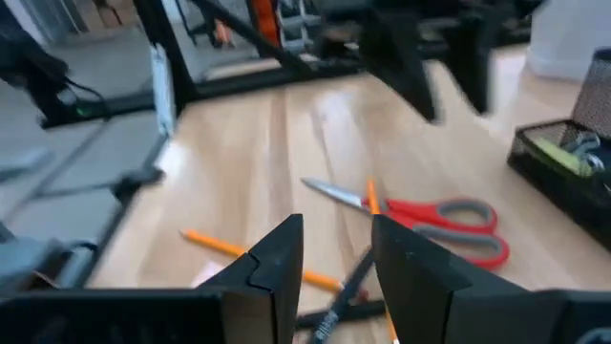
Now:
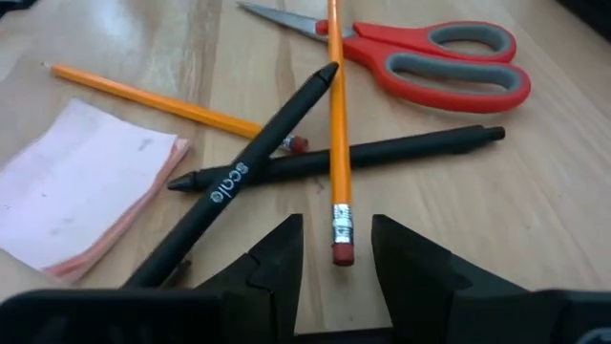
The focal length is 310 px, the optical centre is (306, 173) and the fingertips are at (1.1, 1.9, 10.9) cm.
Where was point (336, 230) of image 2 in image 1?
out of view
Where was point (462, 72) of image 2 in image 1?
[462, 239]
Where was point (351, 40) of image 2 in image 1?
[386, 212]
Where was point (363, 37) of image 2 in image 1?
[393, 211]
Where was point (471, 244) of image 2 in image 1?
out of view
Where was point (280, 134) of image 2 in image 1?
[352, 290]
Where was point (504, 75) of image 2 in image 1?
[491, 243]
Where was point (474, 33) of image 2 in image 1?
[468, 207]
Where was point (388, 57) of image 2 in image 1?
[412, 227]
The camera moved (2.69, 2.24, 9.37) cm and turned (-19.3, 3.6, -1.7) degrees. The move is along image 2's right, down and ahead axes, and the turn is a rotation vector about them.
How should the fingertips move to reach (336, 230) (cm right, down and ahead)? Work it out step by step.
Match in image 1: out of view, so can't triangulate
Depth ≈ 10.2 cm
Right of the camera = (x − centre x) × depth / focal length = (336 − 306) × 10.2 / 310 = 1.0 cm
Down from the camera = (y − centre y) × depth / focal length = (230 − 173) × 10.2 / 310 = 1.9 cm
Offset = (right, down, depth) − fingertips = (1.0, 1.9, 10.2) − (1.1, 1.9, 10.9) = (-0.1, 0.0, -0.7) cm
Between the fingers? yes
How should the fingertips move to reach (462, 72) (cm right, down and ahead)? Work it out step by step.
Match in image 1: (462, 239)
Lens distortion: small
Corrected for the turn = (462, 239) rotated by (19.3, -3.6, 1.7) degrees = (436, 137)
Parallax in y = 137 − 72 = 65 px
Pixels from centre = 137 − 173 = -36 px
Depth = (focal length × move down − pixels from centre × move ahead) / parallax = (310 × 2.24 − (-36) × 9.37) / 65 = (694.4 − (-337.32)) / 65 = 1031.72 / 65 = 15.9 cm
Right of the camera = (x − centre x) × depth / focal length = (462 − 306) × 15.9 / 310 = 8.0 cm
Down from the camera = (y − centre y) × depth / focal length = (72 − 173) × 15.9 / 310 = -5.2 cm
Offset = (right, down, depth) − fingertips = (8.0, -5.2, 15.9) − (1.1, 1.9, 10.9) = (6.9, -7.1, 5.0) cm
Between the fingers? no
